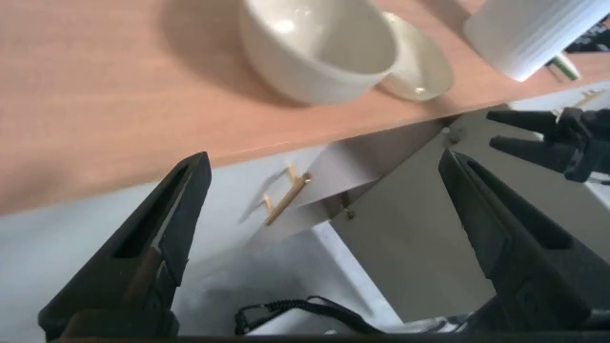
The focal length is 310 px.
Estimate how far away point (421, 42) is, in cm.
42.4
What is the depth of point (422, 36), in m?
0.422
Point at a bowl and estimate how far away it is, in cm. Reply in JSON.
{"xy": [320, 46], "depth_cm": 33.9}
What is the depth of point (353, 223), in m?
0.951
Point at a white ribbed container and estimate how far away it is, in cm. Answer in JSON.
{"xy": [519, 31], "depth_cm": 50.1}
